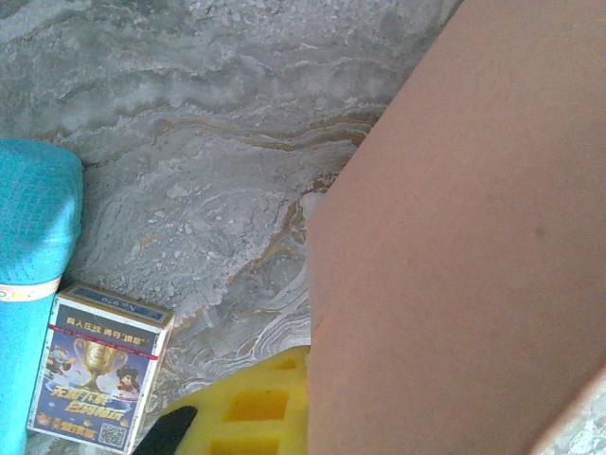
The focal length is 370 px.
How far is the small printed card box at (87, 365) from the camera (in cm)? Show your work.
Actual size ≈ 6.0 cm
Opposite edges: (43, 353), (151, 384)
Apparent size = √((151 - 43)² + (384 - 353)²) = 112 px
Depth = focal length × actual size / apparent size = 370 × 6.0 / 112 = 19.8 cm
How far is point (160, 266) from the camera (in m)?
0.209
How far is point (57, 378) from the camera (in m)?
0.203
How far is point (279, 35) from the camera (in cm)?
18.2
